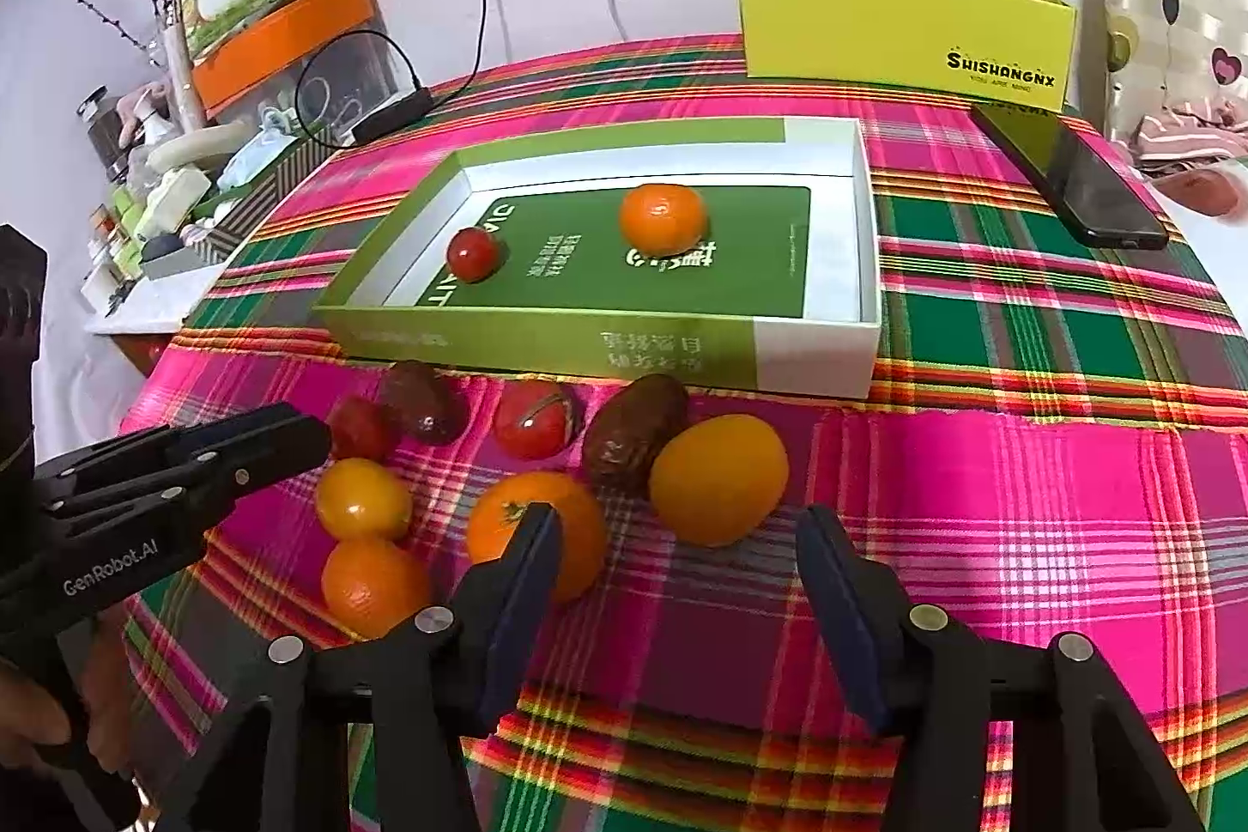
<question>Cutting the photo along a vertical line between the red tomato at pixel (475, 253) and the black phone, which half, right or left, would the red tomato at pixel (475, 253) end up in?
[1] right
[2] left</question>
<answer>[2]</answer>
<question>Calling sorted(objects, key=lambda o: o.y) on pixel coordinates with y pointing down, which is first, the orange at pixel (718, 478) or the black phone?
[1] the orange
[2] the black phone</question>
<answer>[2]</answer>
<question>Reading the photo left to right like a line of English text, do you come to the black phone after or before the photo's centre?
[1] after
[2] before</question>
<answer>[1]</answer>
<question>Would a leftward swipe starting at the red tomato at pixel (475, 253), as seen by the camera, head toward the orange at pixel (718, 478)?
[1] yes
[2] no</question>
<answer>[2]</answer>
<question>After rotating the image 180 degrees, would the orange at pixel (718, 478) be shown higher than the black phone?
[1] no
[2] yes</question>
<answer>[2]</answer>
